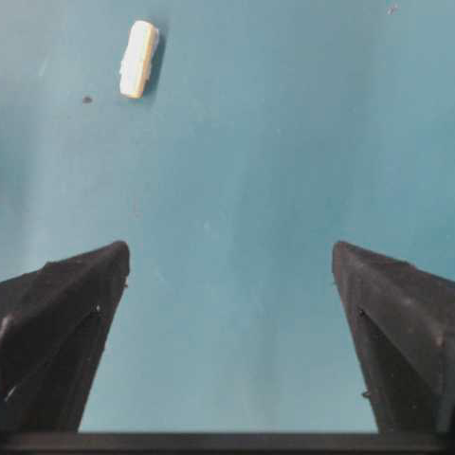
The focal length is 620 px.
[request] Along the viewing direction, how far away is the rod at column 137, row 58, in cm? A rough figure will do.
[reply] Roughly 20 cm from the viewpoint.
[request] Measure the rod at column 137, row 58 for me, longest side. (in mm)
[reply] around 24 mm
